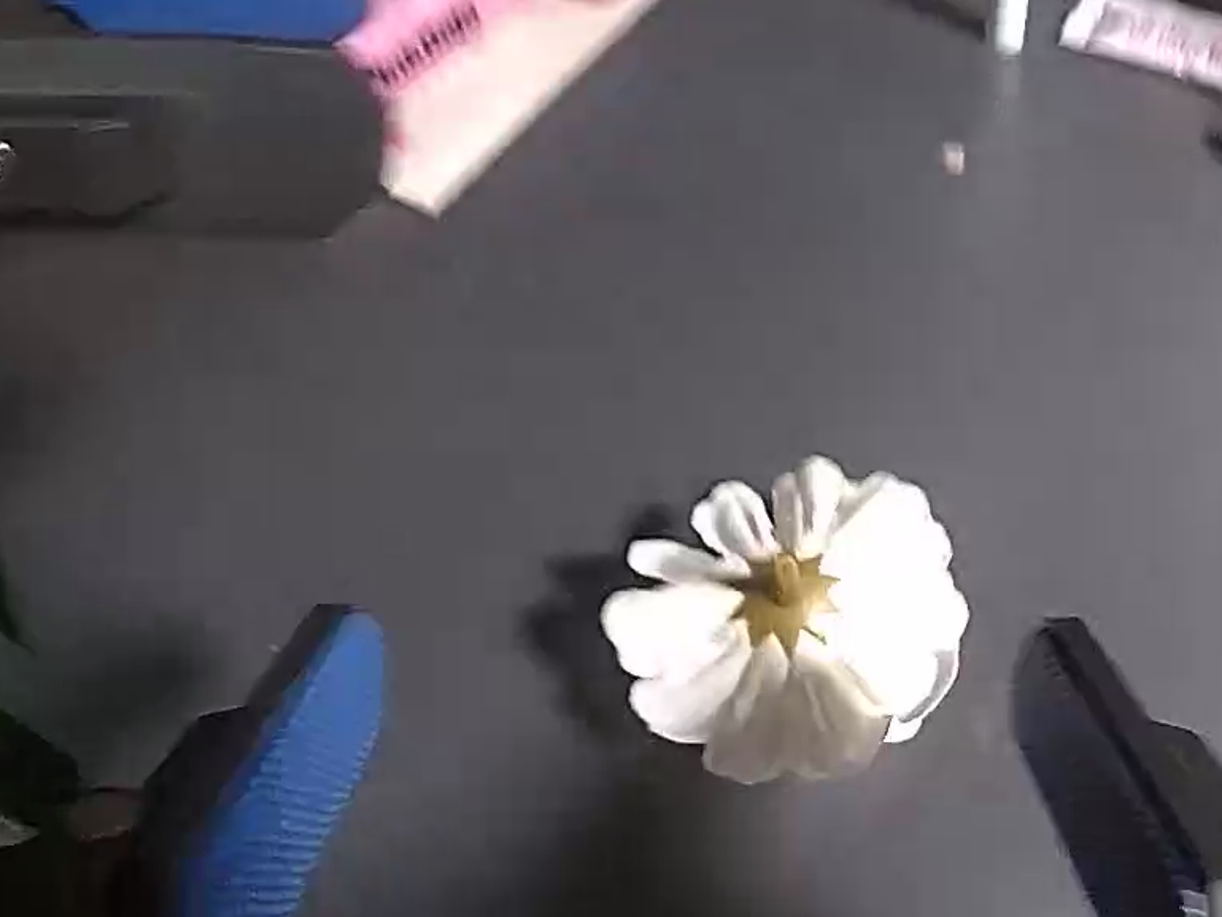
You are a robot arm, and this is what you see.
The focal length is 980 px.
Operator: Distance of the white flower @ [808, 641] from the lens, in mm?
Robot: ~146 millimeters
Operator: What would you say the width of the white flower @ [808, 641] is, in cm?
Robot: ~5.4 centimeters
